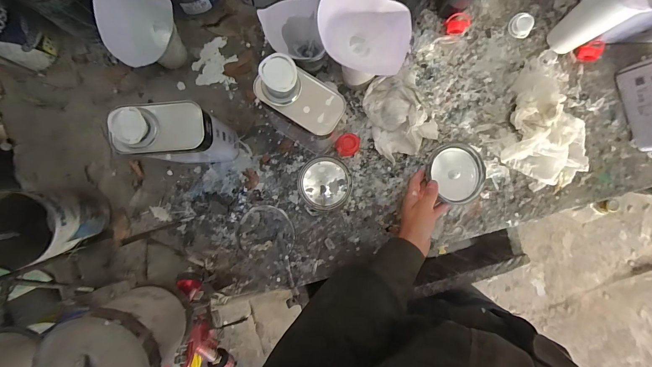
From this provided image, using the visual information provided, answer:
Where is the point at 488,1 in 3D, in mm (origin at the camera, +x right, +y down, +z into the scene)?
(310, -347, 585)

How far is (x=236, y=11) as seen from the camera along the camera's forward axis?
0.566 metres

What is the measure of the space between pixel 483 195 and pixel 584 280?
136.6 cm

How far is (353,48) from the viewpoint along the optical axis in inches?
18.51

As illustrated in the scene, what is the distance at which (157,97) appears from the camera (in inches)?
21.56

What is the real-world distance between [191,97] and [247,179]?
7.06 inches

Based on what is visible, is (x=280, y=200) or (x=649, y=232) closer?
(x=280, y=200)

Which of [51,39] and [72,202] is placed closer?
[72,202]

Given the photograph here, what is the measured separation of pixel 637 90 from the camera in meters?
0.565

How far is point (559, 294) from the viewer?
4.809 feet

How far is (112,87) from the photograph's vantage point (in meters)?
0.565

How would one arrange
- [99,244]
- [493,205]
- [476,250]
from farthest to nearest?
[476,250] > [493,205] > [99,244]

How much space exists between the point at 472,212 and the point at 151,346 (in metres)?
0.535

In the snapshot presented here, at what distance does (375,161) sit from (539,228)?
130.3 centimetres

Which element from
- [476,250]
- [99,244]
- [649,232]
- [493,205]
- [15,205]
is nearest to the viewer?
[15,205]

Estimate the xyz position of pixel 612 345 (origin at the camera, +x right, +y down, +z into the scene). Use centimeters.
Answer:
(138.0, 78.1, 147.4)

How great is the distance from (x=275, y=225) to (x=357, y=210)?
154 millimetres

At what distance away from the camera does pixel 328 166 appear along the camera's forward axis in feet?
1.830

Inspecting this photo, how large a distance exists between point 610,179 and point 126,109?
833 mm

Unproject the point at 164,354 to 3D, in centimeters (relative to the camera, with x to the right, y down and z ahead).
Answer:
(-16.4, 17.4, 31.1)

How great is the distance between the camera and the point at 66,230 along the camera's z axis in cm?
42.4

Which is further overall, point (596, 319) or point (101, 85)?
point (596, 319)

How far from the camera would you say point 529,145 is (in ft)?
1.782
